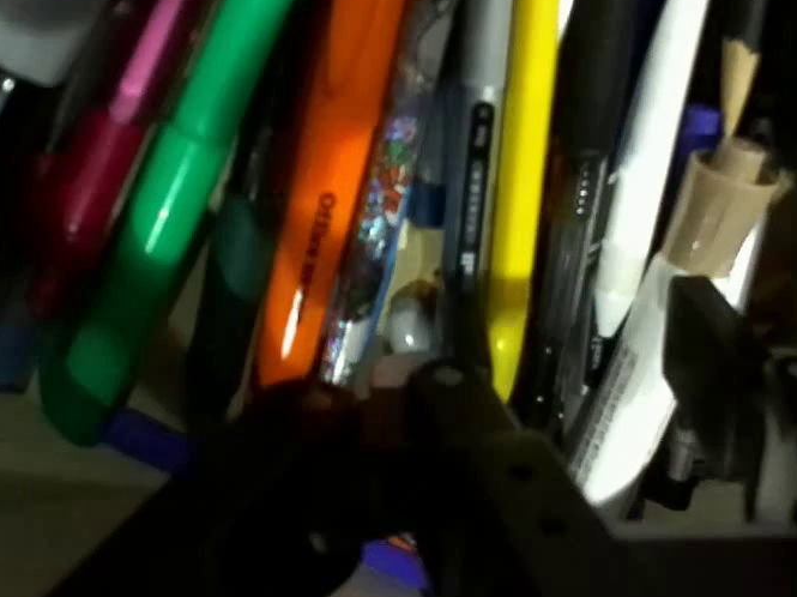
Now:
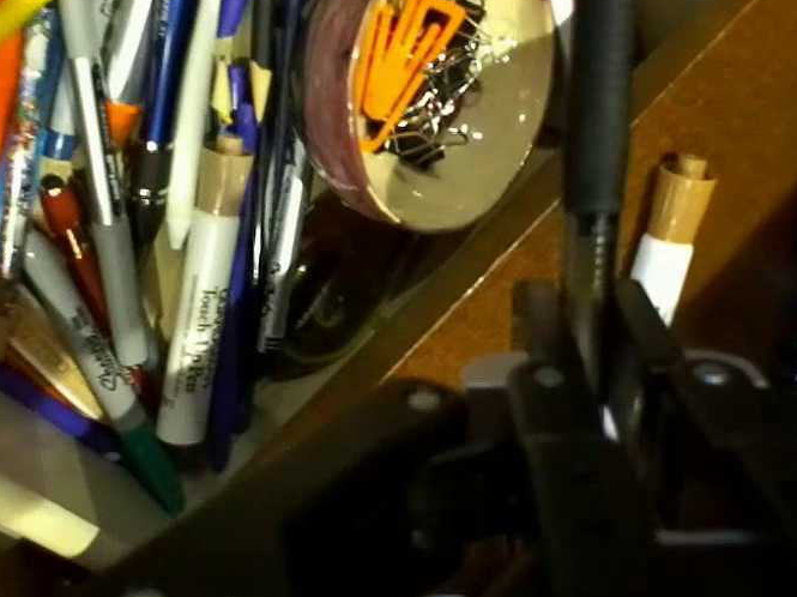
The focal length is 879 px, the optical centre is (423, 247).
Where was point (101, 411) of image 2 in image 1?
hidden
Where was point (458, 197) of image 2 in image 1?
out of view
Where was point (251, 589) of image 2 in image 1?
on the gripper
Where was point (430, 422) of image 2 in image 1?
on the gripper
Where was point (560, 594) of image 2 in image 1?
on the gripper
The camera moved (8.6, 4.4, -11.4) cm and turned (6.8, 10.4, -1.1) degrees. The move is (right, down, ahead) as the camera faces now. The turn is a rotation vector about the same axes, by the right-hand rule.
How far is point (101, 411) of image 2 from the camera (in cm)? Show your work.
In image 1: hidden, so can't triangulate
Depth by eye ≈ 32.4 cm
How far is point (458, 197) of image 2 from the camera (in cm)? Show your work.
In image 1: out of view, so can't triangulate
Depth by eye ≈ 33.6 cm
